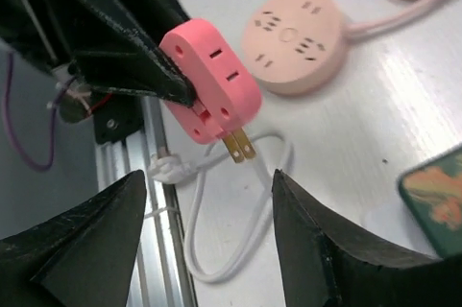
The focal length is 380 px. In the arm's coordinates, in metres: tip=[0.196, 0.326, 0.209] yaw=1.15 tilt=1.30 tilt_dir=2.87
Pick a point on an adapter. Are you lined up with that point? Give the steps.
Adapter: at (211, 92)
Going straight down, the gripper lands at: (332, 235)
Offset right in the image ≈ -0.003 m
Offset up in the image ≈ 0.044 m
Image right, in the arm's axes = (cos(yaw), sin(yaw)) = (cos(1.15), sin(1.15)) = (0.408, 0.913)
Image up, in the arm's axes = (-sin(yaw), cos(yaw)) = (-0.913, 0.408)
Move = offset right * image right + offset up * image up = -0.003 * (0.408, 0.913) + 0.044 * (-0.913, 0.408) = (-0.041, 0.015) m
Target = tip + move = (0.196, 0.326) + (-0.041, 0.015) = (0.155, 0.341) m
Distance to move = sqrt((-0.041)^2 + 0.015^2) = 0.044 m
Lined up (within 0.02 m)? 0.044 >= 0.02, so no
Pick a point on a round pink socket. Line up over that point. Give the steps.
Round pink socket: at (295, 39)
Going straight down, the gripper lands at: (332, 235)
Offset right in the image ≈ -0.007 m
Offset up in the image ≈ 0.174 m
Image right, in the arm's axes = (cos(yaw), sin(yaw)) = (cos(1.15), sin(1.15)) = (0.408, 0.913)
Image up, in the arm's axes = (-sin(yaw), cos(yaw)) = (-0.913, 0.408)
Move = offset right * image right + offset up * image up = -0.007 * (0.408, 0.913) + 0.174 * (-0.913, 0.408) = (-0.162, 0.065) m
Target = tip + move = (0.196, 0.326) + (-0.162, 0.065) = (0.034, 0.391) m
Distance to move = sqrt((-0.162)^2 + 0.065^2) = 0.175 m
Lined up before moving (within 0.02 m)? 0.175 >= 0.02, so no
